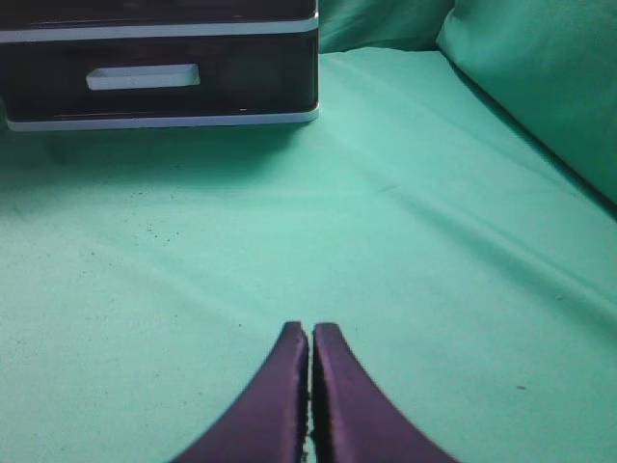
### Which is farther from the spot the photo was taken from, the surface at x=110, y=319 or the surface at x=150, y=421?
the surface at x=110, y=319

### Which is farther from the spot the photo was taken from, the surface at x=489, y=328 or the surface at x=201, y=65?
the surface at x=201, y=65

### Which is farther from the spot the photo was taken from, the surface at x=419, y=390 or the surface at x=3, y=273?
the surface at x=3, y=273

